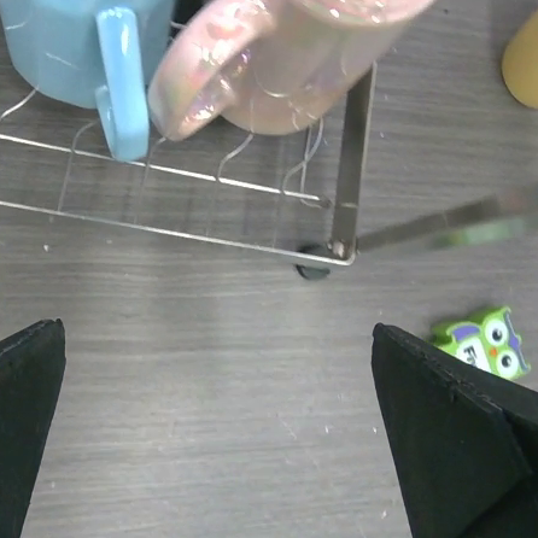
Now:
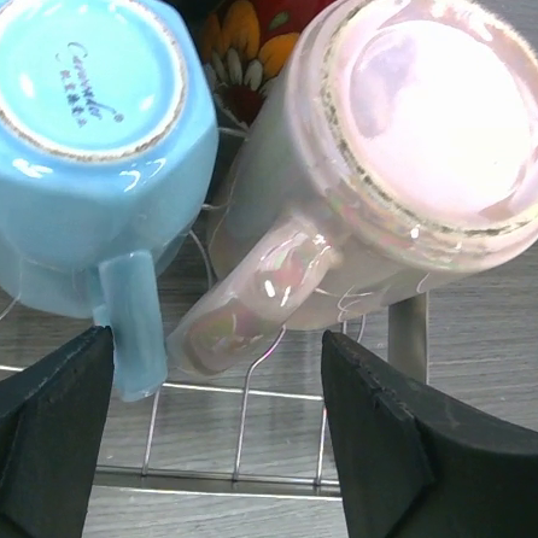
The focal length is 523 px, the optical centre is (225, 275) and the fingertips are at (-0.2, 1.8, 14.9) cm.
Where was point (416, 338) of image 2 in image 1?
[359, 143]
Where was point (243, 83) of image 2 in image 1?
out of view
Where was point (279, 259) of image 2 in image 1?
[227, 17]
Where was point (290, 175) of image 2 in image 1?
out of view
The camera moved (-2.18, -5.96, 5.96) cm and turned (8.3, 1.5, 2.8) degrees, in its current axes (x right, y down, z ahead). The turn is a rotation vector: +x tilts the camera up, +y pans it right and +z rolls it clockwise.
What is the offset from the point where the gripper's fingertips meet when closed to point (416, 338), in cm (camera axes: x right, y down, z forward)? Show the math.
In image 1: (359, 143)
Lens distortion: small
With the camera's turn undone = (359, 143) rotated by (-8.3, -1.5, -2.8) degrees = (337, 216)
Parallax in y = 216 - 338 = -122 px
Pixels from centre = 216 - 275 = -59 px
Depth = (focal length · move down - pixels from centre · move ahead) / parallax = (523 · (-5.96) - (-59) · 5.96) / (-122) = (-3117.08 - (-351.64)) / (-122) = -2765.44 / (-122) = 22.7 cm
Right of the camera = (x - centre x) · depth / focal length = (416 - 225) · 22.7 / 523 = 8.3 cm
Down from the camera = (y - centre y) · depth / focal length = (338 - 275) · 22.7 / 523 = 2.7 cm
From the fingertips = (right, down, depth) - fingertips = (8.3, 2.7, 22.7) - (-0.2, 1.8, 14.9) = (8.5, 0.9, 7.8) cm
Would closing now pinch that exact spot? no
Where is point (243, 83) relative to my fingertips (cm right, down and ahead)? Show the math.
In image 1: out of view, so can't triangulate
Estimated depth ≈ 23.7 cm
Right of the camera = (x - centre x) · depth / focal length = (243 - 225) · 23.7 / 523 = 0.8 cm
Down from the camera = (y - centre y) · depth / focal length = (83 - 275) · 23.7 / 523 = -8.7 cm
From the fingertips = (right, down, depth) - fingertips = (0.8, -8.7, 23.7) - (-0.2, 1.8, 14.9) = (1.0, -10.5, 8.8) cm
Would closing now pinch that exact spot? no
